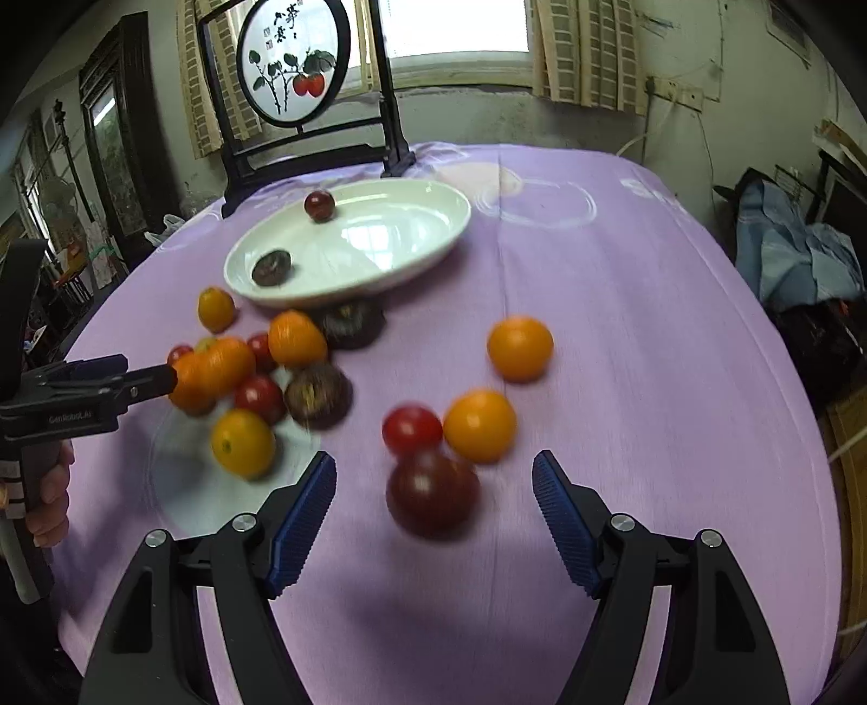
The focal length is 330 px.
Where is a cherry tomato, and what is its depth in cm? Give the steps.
Location: (411, 427)
Edge pixels: (382, 436), (439, 420)
Apparent span = √((439 − 382)² + (436 − 420)²) = 59 px
Real span ≈ 2.9 cm
Depth = focal length × real span ÷ apparent span = 330 × 2.9 ÷ 59 = 16.2 cm
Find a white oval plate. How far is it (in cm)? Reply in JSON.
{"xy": [389, 231], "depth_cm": 33.0}
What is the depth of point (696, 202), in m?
0.830
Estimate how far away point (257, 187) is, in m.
0.566
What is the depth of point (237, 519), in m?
0.069
